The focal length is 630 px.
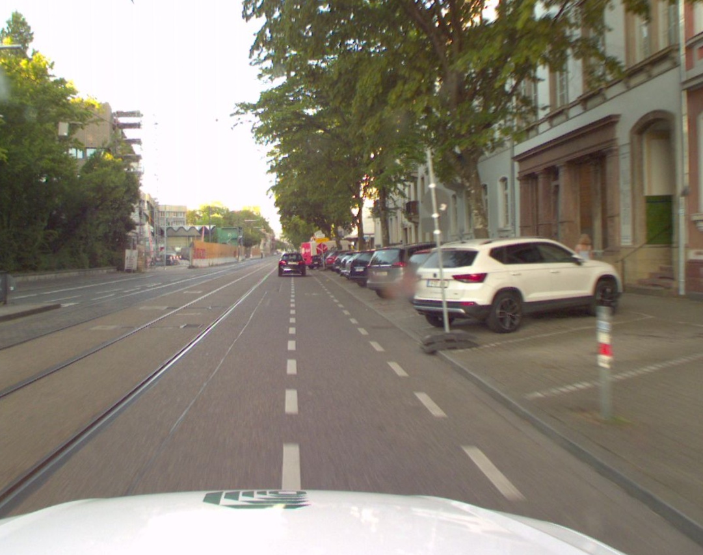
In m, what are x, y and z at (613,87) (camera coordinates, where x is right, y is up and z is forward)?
(6.88, 5.14, 18.48)

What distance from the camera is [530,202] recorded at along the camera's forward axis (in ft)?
82.4

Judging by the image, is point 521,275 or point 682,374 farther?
point 521,275

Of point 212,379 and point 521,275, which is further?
point 521,275

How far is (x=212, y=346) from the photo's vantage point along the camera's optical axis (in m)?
9.64

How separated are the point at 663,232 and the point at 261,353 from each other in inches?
495

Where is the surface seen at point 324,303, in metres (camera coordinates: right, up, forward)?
(-0.93, -0.72, 18.04)

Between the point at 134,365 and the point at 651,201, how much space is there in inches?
569

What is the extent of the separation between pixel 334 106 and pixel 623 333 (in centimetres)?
812

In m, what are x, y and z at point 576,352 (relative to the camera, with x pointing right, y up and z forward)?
(2.77, -0.94, 8.81)

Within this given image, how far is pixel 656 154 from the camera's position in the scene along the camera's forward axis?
17.5m

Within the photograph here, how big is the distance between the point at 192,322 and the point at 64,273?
103 feet

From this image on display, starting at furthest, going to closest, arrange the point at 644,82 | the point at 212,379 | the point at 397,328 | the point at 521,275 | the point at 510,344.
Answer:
the point at 644,82 → the point at 397,328 → the point at 521,275 → the point at 510,344 → the point at 212,379

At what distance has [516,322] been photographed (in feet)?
39.9

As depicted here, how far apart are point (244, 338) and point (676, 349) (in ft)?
20.2

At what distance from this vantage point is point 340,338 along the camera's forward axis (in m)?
10.9

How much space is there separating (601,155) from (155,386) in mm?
16847

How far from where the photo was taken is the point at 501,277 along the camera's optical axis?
1081 centimetres

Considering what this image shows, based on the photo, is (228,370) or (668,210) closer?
(228,370)

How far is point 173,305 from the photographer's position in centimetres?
1727

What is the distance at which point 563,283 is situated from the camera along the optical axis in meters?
12.4

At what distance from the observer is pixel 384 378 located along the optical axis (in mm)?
7676

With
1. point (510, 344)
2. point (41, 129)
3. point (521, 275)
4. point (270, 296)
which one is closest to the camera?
point (510, 344)
